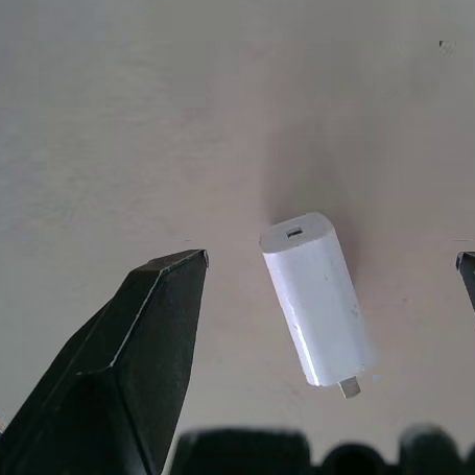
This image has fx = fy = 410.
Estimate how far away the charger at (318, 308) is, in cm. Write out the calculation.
True size ≈ 2.4 cm
Endpoints: (286, 320), (355, 296)
Size in pixels = √((355 - 286)² + (320 - 296)²) = 73 px
Depth = focal length × true size / size in pixels = 410 × 2.4 / 73 = 13.5 cm
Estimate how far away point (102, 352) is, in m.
0.061
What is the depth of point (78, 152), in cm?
13.9
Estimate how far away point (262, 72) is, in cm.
14.0
